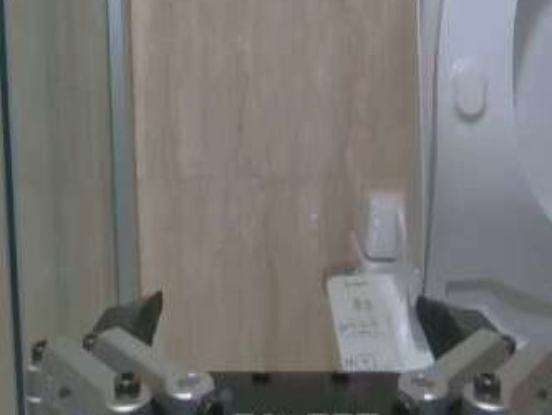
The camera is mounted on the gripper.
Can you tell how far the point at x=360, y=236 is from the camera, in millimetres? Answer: 812mm.
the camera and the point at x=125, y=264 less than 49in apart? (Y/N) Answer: Y.
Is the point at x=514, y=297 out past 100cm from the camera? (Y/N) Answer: N.
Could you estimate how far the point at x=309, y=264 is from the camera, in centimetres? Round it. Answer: 93cm.
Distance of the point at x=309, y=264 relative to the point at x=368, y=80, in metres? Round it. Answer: 0.26m.
